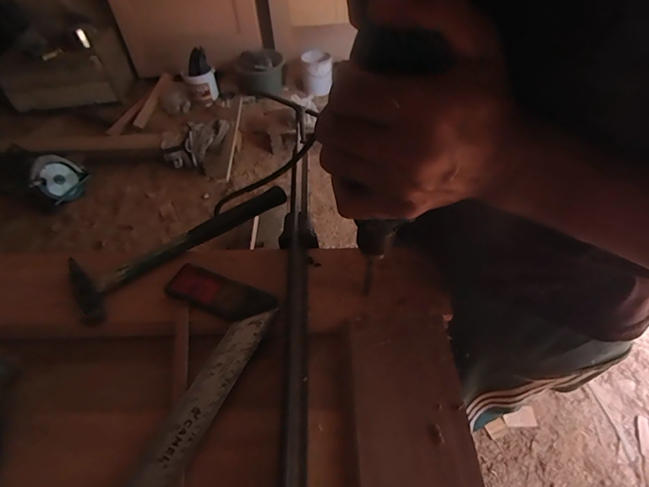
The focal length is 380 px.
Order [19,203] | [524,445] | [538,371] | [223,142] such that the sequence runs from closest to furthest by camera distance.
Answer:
[538,371] → [524,445] → [19,203] → [223,142]

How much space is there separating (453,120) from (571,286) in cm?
23.3

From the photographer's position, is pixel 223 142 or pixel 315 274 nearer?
pixel 315 274

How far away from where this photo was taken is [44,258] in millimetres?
458

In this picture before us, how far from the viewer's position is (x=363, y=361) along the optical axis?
37.7cm

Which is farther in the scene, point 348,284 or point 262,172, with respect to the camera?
point 262,172

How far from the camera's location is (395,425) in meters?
0.332

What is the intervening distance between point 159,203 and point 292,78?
1053mm

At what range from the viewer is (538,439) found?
102.5 cm

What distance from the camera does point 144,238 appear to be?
153.5cm

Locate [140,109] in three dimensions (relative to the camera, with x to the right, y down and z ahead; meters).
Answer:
(-0.972, -0.708, 2.028)

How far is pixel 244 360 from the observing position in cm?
36.7

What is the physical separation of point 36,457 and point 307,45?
2.182m

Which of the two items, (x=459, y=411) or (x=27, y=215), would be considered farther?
(x=27, y=215)

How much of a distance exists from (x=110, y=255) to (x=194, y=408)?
130.1 centimetres

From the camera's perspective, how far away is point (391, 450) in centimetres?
31.9

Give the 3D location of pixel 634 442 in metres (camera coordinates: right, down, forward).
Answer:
(0.828, 0.532, 1.023)

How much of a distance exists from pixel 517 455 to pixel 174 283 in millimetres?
1028

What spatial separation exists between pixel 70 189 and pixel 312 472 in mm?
1718

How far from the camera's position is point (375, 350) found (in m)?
0.384

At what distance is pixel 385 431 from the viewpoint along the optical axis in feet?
1.083

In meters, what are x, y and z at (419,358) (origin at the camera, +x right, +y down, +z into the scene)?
(0.093, 0.112, 0.375)

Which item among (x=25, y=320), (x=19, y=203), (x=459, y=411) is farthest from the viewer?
(x=19, y=203)
